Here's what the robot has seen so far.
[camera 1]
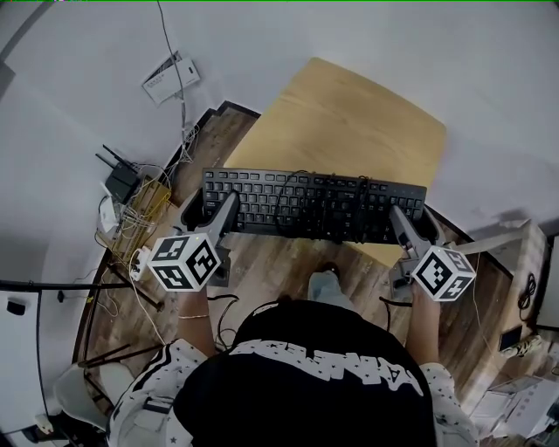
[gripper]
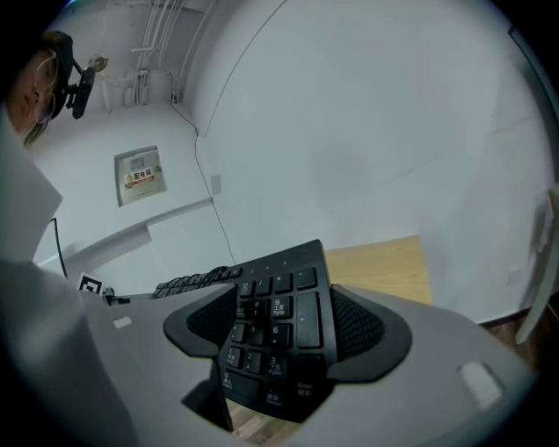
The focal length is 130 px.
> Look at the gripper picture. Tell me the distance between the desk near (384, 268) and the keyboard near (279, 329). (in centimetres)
29.1 centimetres
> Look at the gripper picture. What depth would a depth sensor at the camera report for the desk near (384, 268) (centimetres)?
24.2 centimetres
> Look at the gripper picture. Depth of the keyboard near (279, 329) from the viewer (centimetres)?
7.2 centimetres
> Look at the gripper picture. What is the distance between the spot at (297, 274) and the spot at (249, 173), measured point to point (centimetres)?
48.5 centimetres
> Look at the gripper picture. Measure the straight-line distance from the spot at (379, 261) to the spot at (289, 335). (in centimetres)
30.7 centimetres
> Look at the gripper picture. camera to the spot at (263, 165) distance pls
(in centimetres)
42.9 centimetres
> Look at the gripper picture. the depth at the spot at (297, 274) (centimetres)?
9.7 centimetres
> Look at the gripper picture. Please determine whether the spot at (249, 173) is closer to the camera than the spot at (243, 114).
nope
